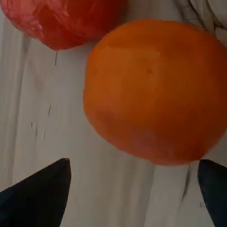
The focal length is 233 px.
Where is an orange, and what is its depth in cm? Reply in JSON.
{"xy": [161, 89], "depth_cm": 9.0}
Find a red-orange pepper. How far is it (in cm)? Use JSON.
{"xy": [60, 18], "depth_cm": 12.2}
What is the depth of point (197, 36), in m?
0.097
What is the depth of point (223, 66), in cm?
9.8
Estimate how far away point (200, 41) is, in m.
0.096
